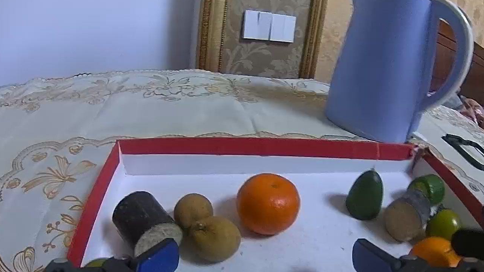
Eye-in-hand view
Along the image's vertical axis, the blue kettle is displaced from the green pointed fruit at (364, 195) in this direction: up.
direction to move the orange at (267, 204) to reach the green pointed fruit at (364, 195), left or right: right
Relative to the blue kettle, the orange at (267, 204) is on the left in the image.
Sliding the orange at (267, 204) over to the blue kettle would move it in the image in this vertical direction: up.
